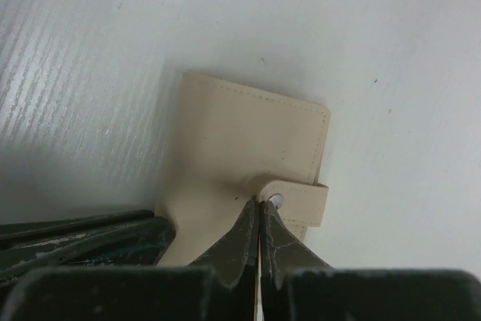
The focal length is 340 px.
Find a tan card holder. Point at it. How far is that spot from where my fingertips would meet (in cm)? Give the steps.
Where the fingertips would meet: pixel (258, 207), depth ≈ 15.0 cm
Tan card holder: pixel (249, 132), depth ≈ 14.9 cm
Forward = object depth − fingertip depth = 14.9 − 15.0 = -0.1 cm
Right of the fingertips ≈ -0.4 cm
Down from the fingertips ≈ -3.3 cm
Total distance = √(forward² + right² + down²) = √((-0.1)² + (-0.4)² + (-3.3)²) = 3.3 cm
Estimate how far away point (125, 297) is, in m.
0.032
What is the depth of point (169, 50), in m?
0.147
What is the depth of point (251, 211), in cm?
12.6
